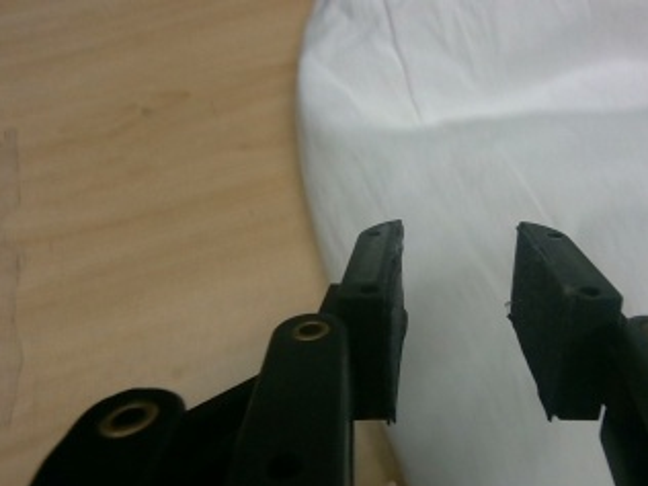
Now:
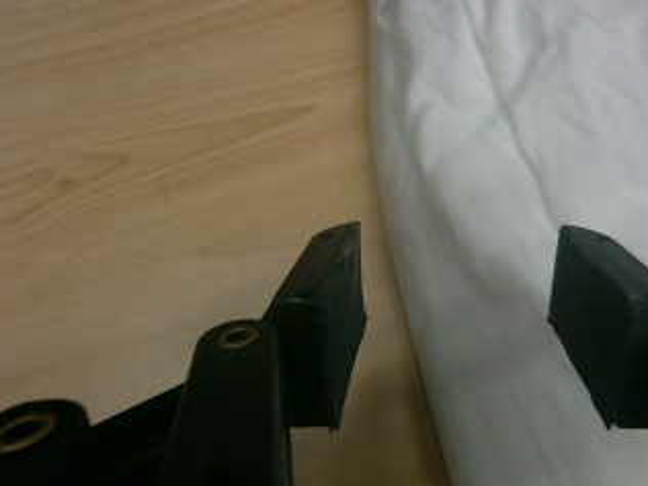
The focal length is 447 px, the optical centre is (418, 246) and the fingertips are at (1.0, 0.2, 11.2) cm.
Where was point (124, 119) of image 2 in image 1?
[185, 70]
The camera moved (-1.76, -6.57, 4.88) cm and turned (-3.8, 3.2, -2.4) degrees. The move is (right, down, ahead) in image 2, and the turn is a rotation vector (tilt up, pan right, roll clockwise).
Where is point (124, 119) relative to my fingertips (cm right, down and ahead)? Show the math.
In image 1: (185, 70)
Lens distortion: small
Without the rotation = (185, 70) rotated by (3.8, -3.2, 2.4) degrees = (153, 18)
Parallax in y = 18 - 119 = -101 px
Pixels from centre = 18 - 246 = -228 px
Depth = (focal length × move down - pixels from centre × move ahead) / parallax = (447 × (-6.57) - (-228) × 4.88) / (-101) = (-2936.79 - (-1112.64)) / (-101) = -1824.15 / (-101) = 18.1 cm
Right of the camera ≈ -12.1 cm
Down from the camera ≈ -5.2 cm
From the fingertips = (right, down, depth) - fingertips = (-12.1, -5.2, 18.1) - (1.0, 0.2, 11.2) = (-13.1, -5.4, 6.9) cm
Is that point where the fingertips would close? no
